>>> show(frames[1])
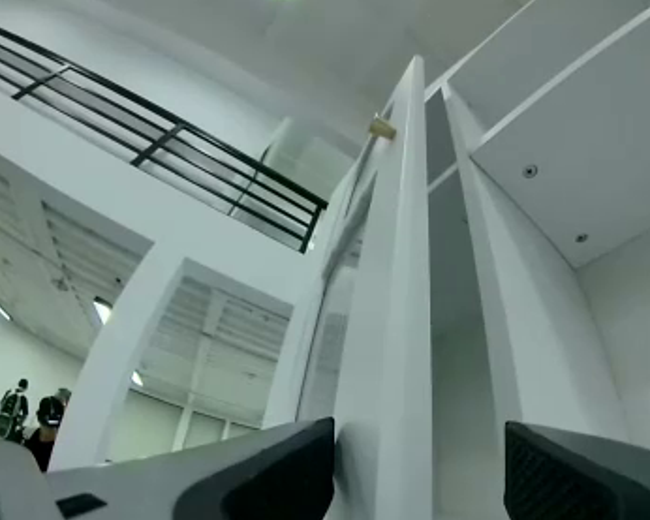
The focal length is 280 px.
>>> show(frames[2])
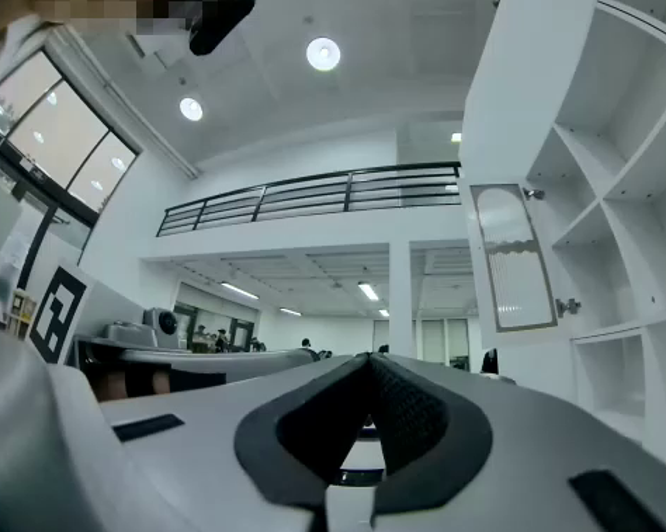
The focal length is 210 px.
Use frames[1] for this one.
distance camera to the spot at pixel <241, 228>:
209 cm
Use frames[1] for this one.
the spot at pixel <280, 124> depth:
360 cm
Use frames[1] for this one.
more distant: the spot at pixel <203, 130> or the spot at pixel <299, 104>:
the spot at pixel <299, 104>
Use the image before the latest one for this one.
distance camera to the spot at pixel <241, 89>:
341 cm
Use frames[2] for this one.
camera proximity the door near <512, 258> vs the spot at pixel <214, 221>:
the door near <512, 258>
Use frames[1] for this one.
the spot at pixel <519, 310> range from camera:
13 cm
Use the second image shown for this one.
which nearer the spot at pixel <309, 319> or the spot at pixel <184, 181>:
the spot at pixel <184, 181>
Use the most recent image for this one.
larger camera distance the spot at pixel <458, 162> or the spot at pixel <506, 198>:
the spot at pixel <458, 162>
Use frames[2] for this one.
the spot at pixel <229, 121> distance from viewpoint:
408 cm
